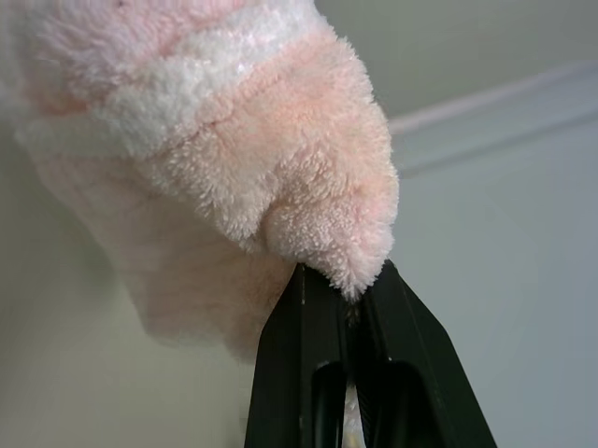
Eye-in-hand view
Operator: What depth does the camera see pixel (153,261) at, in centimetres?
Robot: 10.9
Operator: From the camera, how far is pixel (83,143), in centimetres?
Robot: 6.9
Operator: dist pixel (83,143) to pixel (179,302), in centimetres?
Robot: 6.2
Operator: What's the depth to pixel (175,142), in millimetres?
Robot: 64
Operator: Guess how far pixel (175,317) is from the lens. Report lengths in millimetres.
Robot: 119
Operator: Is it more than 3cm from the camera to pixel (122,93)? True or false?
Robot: True
